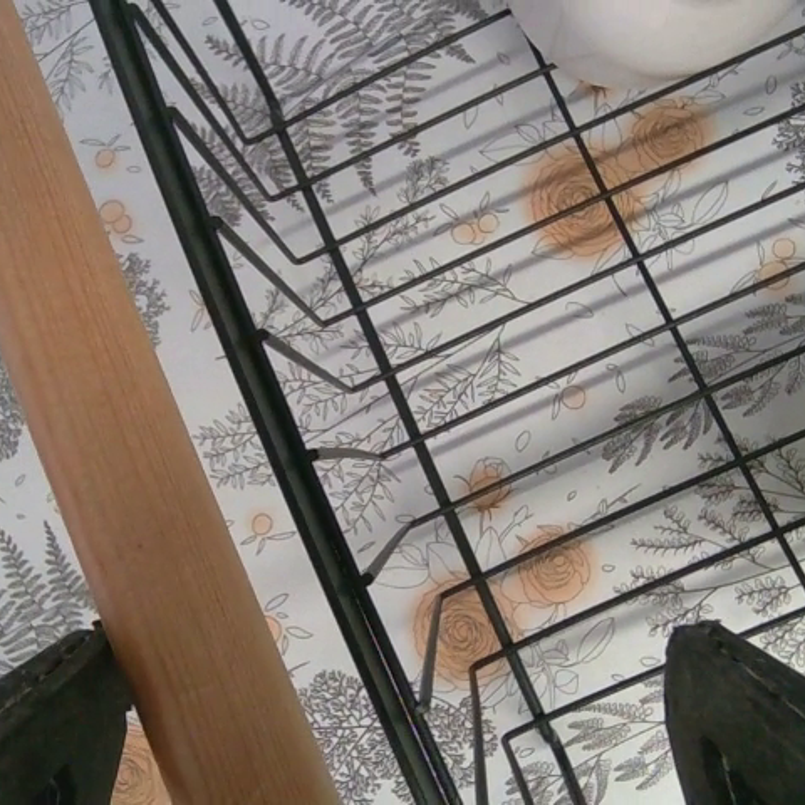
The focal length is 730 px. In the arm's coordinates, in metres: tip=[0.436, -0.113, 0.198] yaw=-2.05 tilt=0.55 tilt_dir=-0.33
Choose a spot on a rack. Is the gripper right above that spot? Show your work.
Rack: pixel (468, 285)
Going straight down, the gripper lands at: (440, 541)
Error right in the image ≈ 0.012 m
Error up in the image ≈ 0.100 m
Image right, in the arm's axes = (cos(yaw), sin(yaw)) = (cos(-2.05), sin(-2.05)) = (-0.461, -0.887)
Image up, in the arm's axes = (-sin(yaw), cos(yaw)) = (0.887, -0.461)
Move = error right × image right + error up × image up = 0.012 × (-0.461, -0.887) + 0.100 × (0.887, -0.461) = (0.083, -0.057) m
Goal = tip + move = (0.436, -0.113) + (0.083, -0.057) = (0.519, -0.170) m
Length of the move = √(0.083² + (-0.057)²) = 0.101 m
Lined up (within 0.02 m)? 0.101 ≥ 0.02, so no
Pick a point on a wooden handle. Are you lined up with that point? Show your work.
Wooden handle: pixel (197, 653)
Going straight down, the gripper lands at: (440, 541)
Error right in the image ≈ -0.022 m
Error up in the image ≈ 0.005 m, after correcting for the viewing angle (in raw pixels, the point is below the landing spot)
Image right, in the arm's axes = (cos(yaw), sin(yaw)) = (cos(-2.05), sin(-2.05)) = (-0.461, -0.887)
Image up, in the arm's axes = (-sin(yaw), cos(yaw)) = (0.887, -0.461)
Move = error right × image right + error up × image up = -0.022 × (-0.461, -0.887) + 0.005 × (0.887, -0.461) = (0.015, 0.017) m
Goal = tip + move = (0.436, -0.113) + (0.015, 0.017) = (0.451, -0.096) m
Length of the move = √(0.015² + 0.017²) = 0.023 m
Lined up (within 0.02 m)? 0.023 ≥ 0.02, so no
